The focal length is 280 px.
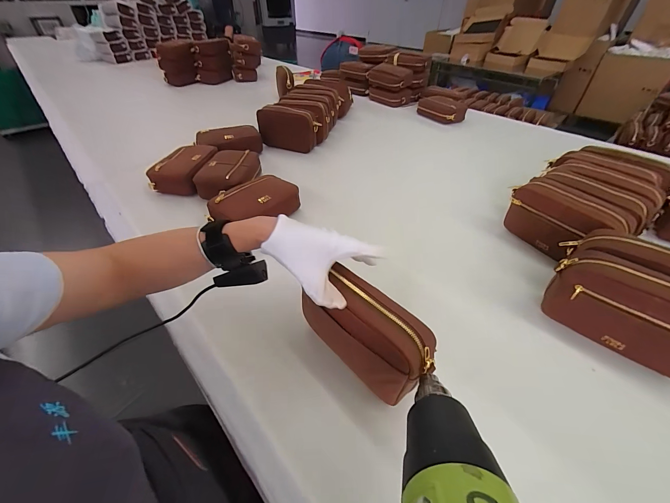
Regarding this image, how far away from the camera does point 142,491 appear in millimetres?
239

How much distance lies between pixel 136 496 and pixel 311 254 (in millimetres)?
268

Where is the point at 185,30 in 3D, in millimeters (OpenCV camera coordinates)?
(-1030, -1526, 1964)

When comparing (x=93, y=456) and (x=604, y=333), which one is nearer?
(x=93, y=456)

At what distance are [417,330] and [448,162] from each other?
0.741 metres

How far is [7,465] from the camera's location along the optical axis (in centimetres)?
17.0

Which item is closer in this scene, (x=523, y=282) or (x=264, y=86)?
(x=523, y=282)

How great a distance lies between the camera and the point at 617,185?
540mm

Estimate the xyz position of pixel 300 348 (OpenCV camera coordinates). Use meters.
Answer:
(-0.054, 0.150, 0.439)

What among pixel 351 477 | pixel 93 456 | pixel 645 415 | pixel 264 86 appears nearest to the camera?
pixel 93 456

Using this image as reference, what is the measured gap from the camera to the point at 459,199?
0.768 metres

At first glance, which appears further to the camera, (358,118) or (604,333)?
(358,118)

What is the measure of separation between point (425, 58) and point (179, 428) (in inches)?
60.37

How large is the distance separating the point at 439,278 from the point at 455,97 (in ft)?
3.298

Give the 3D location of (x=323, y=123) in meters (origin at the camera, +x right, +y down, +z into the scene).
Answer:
(-0.037, -0.413, 0.918)

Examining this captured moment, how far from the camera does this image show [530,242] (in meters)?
0.594

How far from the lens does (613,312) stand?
394 millimetres

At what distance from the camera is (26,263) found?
0.839ft

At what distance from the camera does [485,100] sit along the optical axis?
5.340 feet

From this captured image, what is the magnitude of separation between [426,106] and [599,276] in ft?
3.264

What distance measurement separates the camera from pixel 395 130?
3.573 ft

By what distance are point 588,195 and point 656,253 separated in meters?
0.158

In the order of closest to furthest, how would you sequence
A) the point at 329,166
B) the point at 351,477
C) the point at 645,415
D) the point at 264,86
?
the point at 351,477 < the point at 645,415 < the point at 329,166 < the point at 264,86
